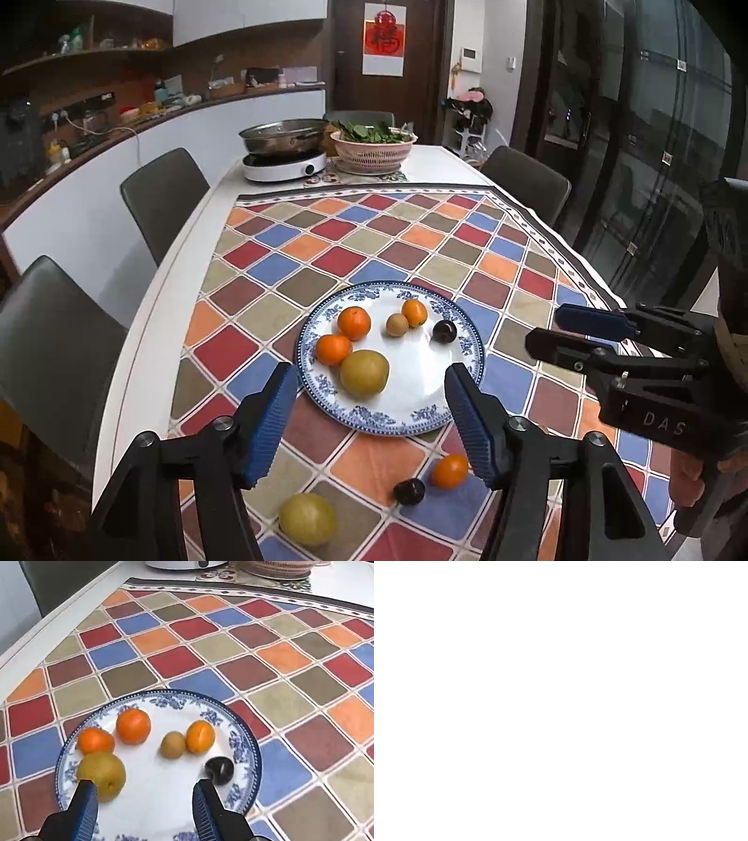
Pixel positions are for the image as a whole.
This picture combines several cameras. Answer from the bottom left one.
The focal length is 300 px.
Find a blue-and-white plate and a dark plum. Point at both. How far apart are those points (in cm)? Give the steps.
Blue-and-white plate: at (140, 810), depth ≈ 28.1 cm
Dark plum: at (221, 767), depth ≈ 27.8 cm
Offset in the image plane ≈ 9.0 cm
Depth offset = 28.1 - 27.8 = 0.3 cm
Straight-line distance = √(offset in the image plane² + depth offset²) = √(9.0² + 0.3²) = 9.0 cm
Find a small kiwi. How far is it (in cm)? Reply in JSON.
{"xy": [172, 745], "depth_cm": 30.9}
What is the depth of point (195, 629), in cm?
51.3
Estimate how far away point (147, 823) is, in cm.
26.9
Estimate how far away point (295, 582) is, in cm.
63.3
